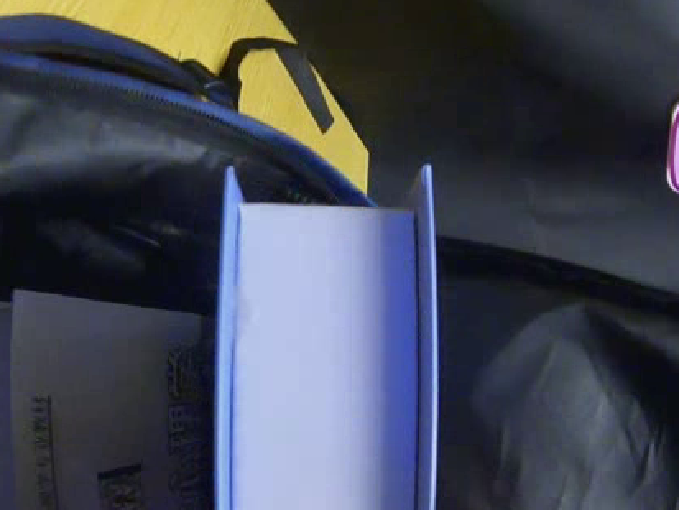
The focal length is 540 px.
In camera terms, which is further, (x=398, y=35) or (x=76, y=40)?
(x=398, y=35)

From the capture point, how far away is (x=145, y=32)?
27.9cm

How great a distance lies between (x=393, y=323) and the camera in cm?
9.8

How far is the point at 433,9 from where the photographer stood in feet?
1.294

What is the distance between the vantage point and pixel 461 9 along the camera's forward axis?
0.387 meters

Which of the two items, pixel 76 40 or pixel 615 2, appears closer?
pixel 76 40

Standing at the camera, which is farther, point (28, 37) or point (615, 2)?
point (615, 2)

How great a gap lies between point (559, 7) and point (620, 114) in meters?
0.152

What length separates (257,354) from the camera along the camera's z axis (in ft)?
0.314

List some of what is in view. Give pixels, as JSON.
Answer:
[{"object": "white book", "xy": [87, 449]}]

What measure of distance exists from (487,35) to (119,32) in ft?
0.994

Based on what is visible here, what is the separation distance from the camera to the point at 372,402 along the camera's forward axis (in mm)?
94

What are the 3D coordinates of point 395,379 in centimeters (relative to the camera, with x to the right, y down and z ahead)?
(1.1, 2.6, 9.5)

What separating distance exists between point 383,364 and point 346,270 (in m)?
0.022

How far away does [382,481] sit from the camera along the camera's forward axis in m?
0.090

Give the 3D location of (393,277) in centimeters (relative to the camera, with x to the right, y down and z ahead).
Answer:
(1.1, 0.5, 10.1)

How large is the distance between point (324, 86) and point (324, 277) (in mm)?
456

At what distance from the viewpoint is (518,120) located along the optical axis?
1.623ft
